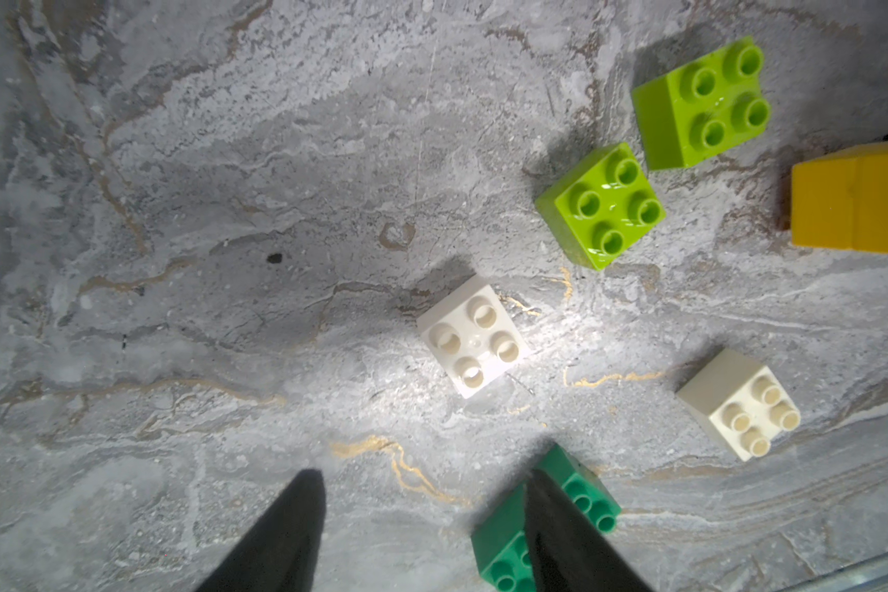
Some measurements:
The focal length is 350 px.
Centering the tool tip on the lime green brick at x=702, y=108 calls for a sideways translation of 10 centimeters right.
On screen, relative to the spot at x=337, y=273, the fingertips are lower.
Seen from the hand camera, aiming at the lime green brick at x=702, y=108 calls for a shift up.
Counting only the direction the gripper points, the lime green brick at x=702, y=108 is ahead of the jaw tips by 7 centimeters.
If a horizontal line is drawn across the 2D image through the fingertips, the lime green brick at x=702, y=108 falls above it.
